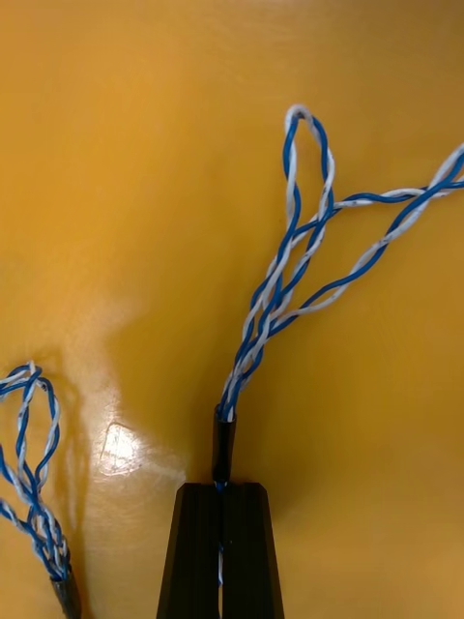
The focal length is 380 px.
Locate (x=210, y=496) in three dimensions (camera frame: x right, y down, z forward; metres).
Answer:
(-0.003, 0.046, 0.093)

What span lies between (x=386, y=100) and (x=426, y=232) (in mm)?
26

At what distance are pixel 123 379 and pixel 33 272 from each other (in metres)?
0.032

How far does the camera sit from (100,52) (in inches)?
2.85

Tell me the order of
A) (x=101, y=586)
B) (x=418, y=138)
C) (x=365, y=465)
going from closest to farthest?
(x=418, y=138) < (x=365, y=465) < (x=101, y=586)

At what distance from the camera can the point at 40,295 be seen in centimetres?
8.8

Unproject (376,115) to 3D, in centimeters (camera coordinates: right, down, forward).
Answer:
(2.8, -3.6, 7.0)

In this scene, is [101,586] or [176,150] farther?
[101,586]

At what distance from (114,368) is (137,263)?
0.087ft

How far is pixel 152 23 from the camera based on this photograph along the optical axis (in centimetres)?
7.0

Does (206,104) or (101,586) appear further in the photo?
(101,586)

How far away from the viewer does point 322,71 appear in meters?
0.069

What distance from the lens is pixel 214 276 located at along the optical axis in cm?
8.2

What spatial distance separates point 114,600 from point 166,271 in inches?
4.07

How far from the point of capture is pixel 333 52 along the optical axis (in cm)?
6.8

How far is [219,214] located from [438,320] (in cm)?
5.1

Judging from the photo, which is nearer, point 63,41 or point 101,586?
point 63,41

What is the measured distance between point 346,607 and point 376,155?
4.68 inches

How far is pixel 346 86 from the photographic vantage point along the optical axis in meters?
0.070

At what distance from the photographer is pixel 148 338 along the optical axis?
0.088m

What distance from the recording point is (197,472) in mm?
98

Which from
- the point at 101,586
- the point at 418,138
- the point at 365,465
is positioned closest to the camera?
the point at 418,138

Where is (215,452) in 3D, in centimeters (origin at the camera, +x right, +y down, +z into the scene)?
(-0.2, 3.5, 9.2)
